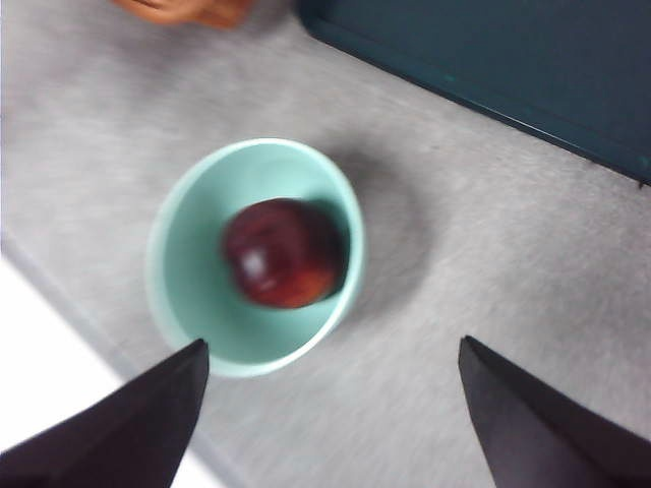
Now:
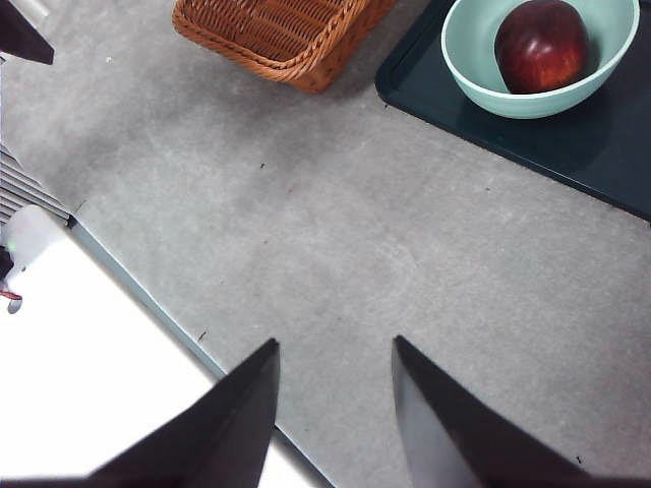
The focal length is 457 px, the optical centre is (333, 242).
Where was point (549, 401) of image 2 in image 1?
hidden
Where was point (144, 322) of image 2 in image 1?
[59, 331]
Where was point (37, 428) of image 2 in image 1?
out of view
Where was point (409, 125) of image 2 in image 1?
[337, 65]
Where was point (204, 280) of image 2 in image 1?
[117, 279]
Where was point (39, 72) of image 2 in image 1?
out of view
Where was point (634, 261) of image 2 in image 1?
[616, 235]
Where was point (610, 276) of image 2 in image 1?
[586, 255]
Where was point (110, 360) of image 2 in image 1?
[29, 375]
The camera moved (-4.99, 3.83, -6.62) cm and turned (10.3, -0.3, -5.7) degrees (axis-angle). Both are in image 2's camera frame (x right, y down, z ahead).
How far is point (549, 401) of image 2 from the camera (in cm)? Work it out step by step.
In image 1: hidden, so can't triangulate
Estimated depth ≈ 27.3 cm
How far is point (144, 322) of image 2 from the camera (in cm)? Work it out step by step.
In image 1: (59, 331)
Lens distortion: small
Corrected for the turn = (59, 331) rotated by (-10.3, 0.3, 5.7) degrees = (37, 390)
Parallax in x = 37 - 144 = -107 px
Pixels from centre = 37 - 333 = -296 px
Depth = (focal length × move right - pixels from centre × move ahead) / parallax = (457 × (-4.99) - (-296) × (-6.62)) / (-107) = (-2280.43 - 1959.52) / (-107) = -4239.95 / (-107) = 39.6 cm
